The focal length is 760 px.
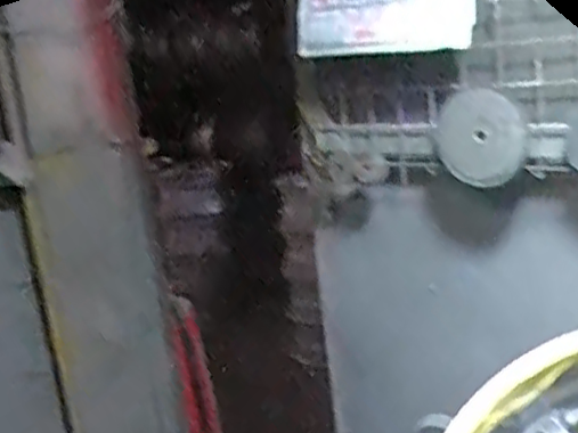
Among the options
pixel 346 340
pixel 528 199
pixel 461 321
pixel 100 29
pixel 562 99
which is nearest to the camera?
pixel 562 99

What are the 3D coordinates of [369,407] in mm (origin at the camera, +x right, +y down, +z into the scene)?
(141, 332, 1318)

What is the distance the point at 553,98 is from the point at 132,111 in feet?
3.991

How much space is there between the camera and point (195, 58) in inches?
102.82

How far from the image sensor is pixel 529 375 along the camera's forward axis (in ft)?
2.612

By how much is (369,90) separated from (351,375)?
503mm

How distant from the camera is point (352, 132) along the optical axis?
1166mm

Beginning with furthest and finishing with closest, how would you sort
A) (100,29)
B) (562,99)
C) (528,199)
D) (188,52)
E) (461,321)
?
(188,52), (100,29), (461,321), (528,199), (562,99)

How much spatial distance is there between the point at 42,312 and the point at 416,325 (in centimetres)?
80.9

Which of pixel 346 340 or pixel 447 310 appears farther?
pixel 346 340

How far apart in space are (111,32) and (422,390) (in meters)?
1.071

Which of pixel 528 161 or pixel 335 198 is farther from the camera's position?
pixel 335 198

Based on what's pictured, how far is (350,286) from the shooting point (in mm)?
1268

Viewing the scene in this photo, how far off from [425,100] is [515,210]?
20.5cm

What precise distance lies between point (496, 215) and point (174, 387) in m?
0.997

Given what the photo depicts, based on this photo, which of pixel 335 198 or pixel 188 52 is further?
pixel 188 52

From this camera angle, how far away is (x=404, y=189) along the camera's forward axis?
111.5 cm

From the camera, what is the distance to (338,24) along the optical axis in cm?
106.8

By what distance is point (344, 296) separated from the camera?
128.7 cm

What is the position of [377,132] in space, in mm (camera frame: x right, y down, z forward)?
(133, -125, 1128)

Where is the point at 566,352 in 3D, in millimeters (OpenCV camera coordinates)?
(292, 144, 790)

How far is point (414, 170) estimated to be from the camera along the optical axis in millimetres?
1103

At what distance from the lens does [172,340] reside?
1.741 m
